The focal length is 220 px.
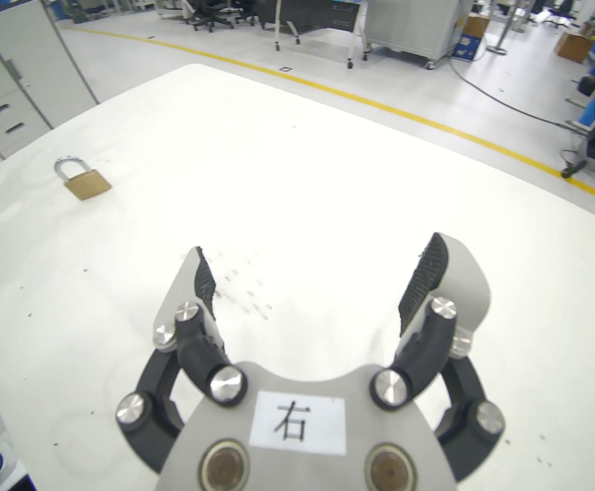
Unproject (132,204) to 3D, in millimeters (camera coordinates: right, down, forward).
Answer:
(-233, -45, 291)

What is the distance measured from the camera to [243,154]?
34.3 centimetres

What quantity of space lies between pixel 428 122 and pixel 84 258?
209.4cm

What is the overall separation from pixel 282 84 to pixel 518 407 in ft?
8.06

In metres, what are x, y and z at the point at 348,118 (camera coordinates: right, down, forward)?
(0.082, -0.213, 0.396)

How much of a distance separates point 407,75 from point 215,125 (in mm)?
2574

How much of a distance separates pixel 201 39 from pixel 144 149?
3.76 metres

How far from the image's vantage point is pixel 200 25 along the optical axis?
10.354ft

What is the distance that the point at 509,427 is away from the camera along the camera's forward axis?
158 millimetres

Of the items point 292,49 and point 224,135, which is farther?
point 292,49

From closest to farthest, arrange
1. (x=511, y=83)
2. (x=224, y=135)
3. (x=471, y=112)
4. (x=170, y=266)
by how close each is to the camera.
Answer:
(x=170, y=266), (x=224, y=135), (x=471, y=112), (x=511, y=83)

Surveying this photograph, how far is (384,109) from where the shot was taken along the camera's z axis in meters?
1.80

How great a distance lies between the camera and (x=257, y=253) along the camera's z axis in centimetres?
24.5

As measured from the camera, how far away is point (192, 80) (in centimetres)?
49.9

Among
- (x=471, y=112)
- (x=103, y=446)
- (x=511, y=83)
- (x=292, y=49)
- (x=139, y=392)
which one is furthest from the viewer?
(x=292, y=49)

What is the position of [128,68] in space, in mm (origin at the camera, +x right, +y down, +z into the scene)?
(-1981, -1906, 2291)

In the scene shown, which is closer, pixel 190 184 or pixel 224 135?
pixel 190 184

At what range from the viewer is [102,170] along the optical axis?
33.4 centimetres

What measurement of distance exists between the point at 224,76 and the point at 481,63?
3.38 m

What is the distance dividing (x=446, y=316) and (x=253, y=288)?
0.18m

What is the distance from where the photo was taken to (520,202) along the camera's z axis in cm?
28.1

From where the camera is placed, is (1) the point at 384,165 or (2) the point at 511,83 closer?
(1) the point at 384,165

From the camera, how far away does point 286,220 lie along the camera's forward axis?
0.27 metres
